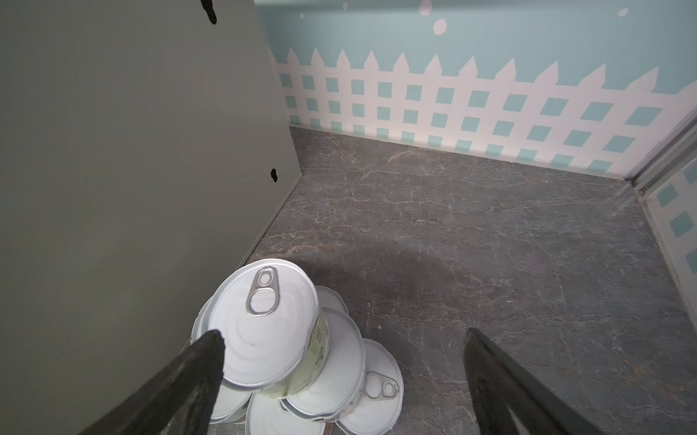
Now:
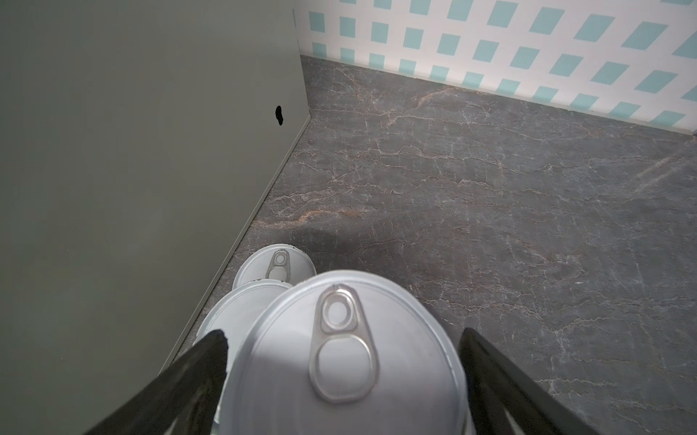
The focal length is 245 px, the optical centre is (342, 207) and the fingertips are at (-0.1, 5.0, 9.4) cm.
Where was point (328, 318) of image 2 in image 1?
[260, 281]
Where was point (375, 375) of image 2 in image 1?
[276, 305]
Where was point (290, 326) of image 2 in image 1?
[241, 285]
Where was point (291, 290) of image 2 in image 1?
[244, 268]
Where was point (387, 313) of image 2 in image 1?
[290, 279]
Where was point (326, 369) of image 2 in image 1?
[254, 302]
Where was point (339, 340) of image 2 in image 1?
[263, 290]
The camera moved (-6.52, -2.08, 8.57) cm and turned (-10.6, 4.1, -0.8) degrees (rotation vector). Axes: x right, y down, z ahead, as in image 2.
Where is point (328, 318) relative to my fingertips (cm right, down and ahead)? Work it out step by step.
In image 1: (260, 281)
Lens distortion: small
Without the rotation = (260, 281) rotated by (10.6, -4.1, 0.8) degrees = (243, 234)
Parallax in x = 243 - 328 = -85 px
Pixels from centre = 243 - 342 = -99 px
Depth = (focal length * move right - pixels from centre * move ahead) / parallax = (245 * (-6.52) - (-99) * 8.57) / (-85) = (-1597.4 - (-848.43)) / (-85) = -748.97 / (-85) = 8.8 cm
Right of the camera ≈ -0.5 cm
Down from the camera ≈ 3.8 cm
From the fingertips = (right, down, depth) - fingertips = (-0.5, 3.8, 8.8) - (-0.1, 5.0, 9.4) = (-0.4, -1.2, -0.6) cm
Would the fingertips close on that exact spot? maybe
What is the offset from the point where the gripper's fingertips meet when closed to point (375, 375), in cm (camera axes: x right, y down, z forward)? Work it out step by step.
In image 1: (276, 305)
Lens distortion: small
Without the rotation = (276, 305) rotated by (10.6, -4.1, 0.8) degrees = (260, 256)
Parallax in y = 256 - 375 = -119 px
Pixels from centre = 256 - 207 = 49 px
Depth = (focal length * move down - pixels from centre * move ahead) / parallax = (245 * (-2.08) - 49 * 8.57) / (-119) = (-509.6 - 419.93) / (-119) = -929.53 / (-119) = 7.8 cm
Right of the camera ≈ 1.0 cm
Down from the camera ≈ 5.0 cm
From the fingertips = (right, down, depth) - fingertips = (1.0, 5.0, 7.8) - (-0.1, 5.0, 9.4) = (1.1, 0.0, -1.6) cm
Would the fingertips close on that exact spot? yes
